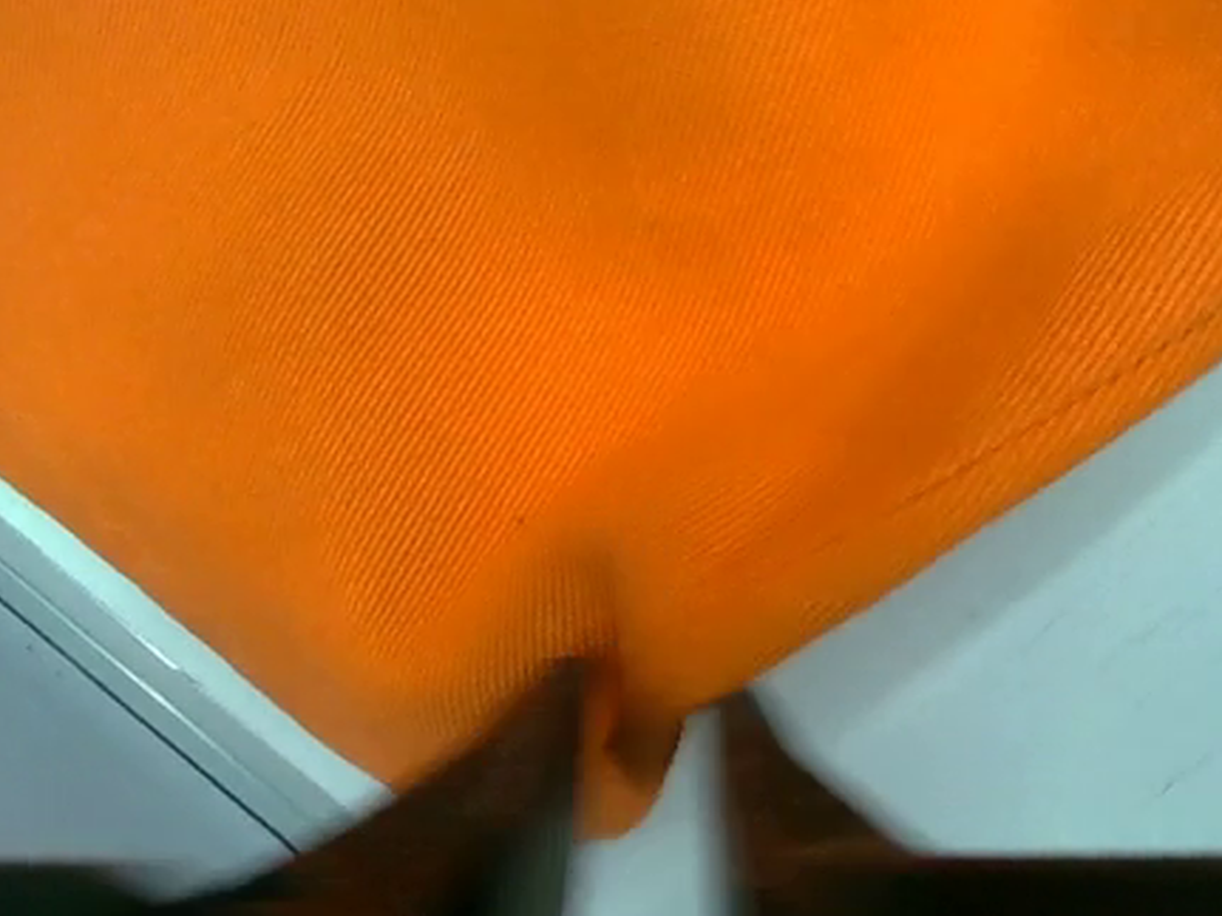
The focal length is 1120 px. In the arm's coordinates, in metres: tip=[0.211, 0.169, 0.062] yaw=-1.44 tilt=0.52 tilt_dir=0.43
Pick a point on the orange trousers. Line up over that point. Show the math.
Orange trousers: at (477, 279)
Spot straight below the gripper: (652, 680)
Error right in the picture ≈ -0.030 m
Error up in the picture ≈ 0.050 m
Picture right, in the arm's axes = (cos(yaw), sin(yaw)) = (cos(-1.44), sin(-1.44)) = (0.130, -0.991)
Picture up, in the arm's axes = (-sin(yaw), cos(yaw)) = (0.991, 0.130)
Move = error right · picture right + error up · picture up = -0.030 · (0.130, -0.991) + 0.050 · (0.991, 0.130) = (0.046, 0.036) m
Goal = tip + move = (0.211, 0.169) + (0.046, 0.036) = (0.257, 0.205) m
Length of the move = √(0.046² + 0.036²) = 0.058 m
Lined up before the move (within 0.02 m)? 0.058 ≥ 0.02, so no
